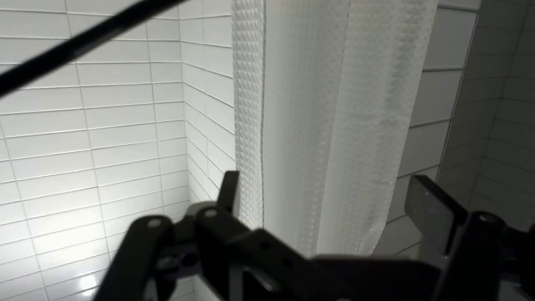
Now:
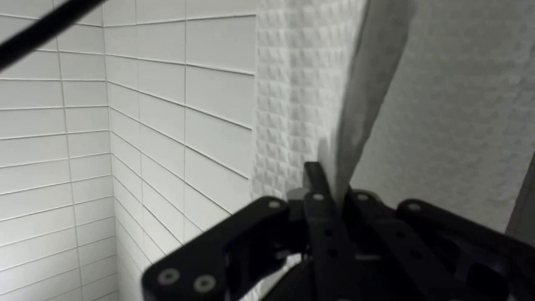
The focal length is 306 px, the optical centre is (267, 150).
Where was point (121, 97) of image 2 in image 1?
[193, 95]
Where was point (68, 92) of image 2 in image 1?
[156, 91]
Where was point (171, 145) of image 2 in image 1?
[227, 135]
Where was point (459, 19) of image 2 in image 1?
[348, 92]
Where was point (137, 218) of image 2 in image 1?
[204, 187]
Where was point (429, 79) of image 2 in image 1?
[340, 119]
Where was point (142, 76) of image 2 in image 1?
[207, 82]
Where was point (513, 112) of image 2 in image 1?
[378, 138]
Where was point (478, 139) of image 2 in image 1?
[363, 151]
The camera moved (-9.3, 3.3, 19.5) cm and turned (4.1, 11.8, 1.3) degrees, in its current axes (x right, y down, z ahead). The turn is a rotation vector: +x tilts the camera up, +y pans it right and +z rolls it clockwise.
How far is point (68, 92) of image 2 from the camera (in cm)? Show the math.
Same point in image 1: (156, 91)
Lens distortion: small
With the camera's turn undone = (156, 91) rotated by (-4.1, -11.8, -1.3) degrees = (78, 112)
Parallax in y = 112 - 92 = 20 px
Pixels from centre = 112 - 150 = -38 px
Depth = (focal length × move down - pixels from centre × move ahead) / parallax = (306 × 3.3 - (-38) × 19.5) / 20 = (1009.8 - (-741)) / 20 = 1750.8 / 20 = 87.5 cm
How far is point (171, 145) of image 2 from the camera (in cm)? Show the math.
Same point in image 1: (227, 135)
Lens distortion: small
With the camera's turn undone = (227, 135) rotated by (-4.1, -11.8, -1.3) degrees = (160, 158)
Parallax in y = 158 - 145 = 13 px
Pixels from centre = 158 - 150 = 8 px
Depth = (focal length × move down - pixels from centre × move ahead) / parallax = (306 × 3.3 - 8 × 19.5) / 13 = (1009.8 - 156) / 13 = 853.8 / 13 = 65.7 cm
